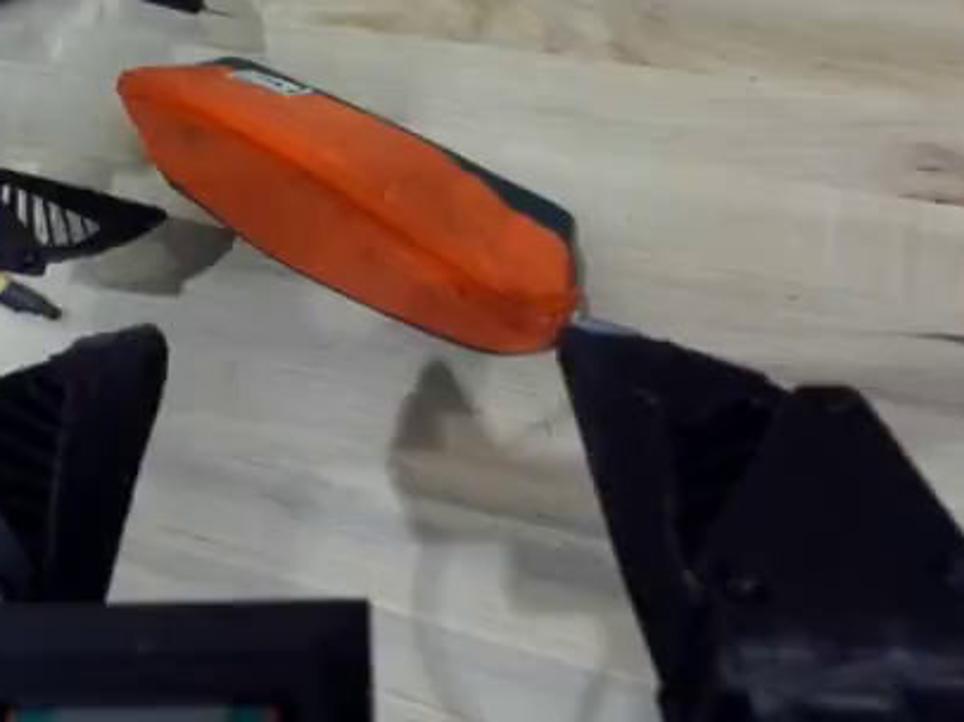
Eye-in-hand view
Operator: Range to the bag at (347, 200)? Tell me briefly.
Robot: The bag at (347, 200) has a depth from the camera of 35.2 centimetres.
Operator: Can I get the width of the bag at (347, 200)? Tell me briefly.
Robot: The real-world width of the bag at (347, 200) is close to 8.3 centimetres.
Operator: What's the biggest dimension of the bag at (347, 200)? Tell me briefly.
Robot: The estimate for the length of the bag at (347, 200) is 22.4 centimetres.
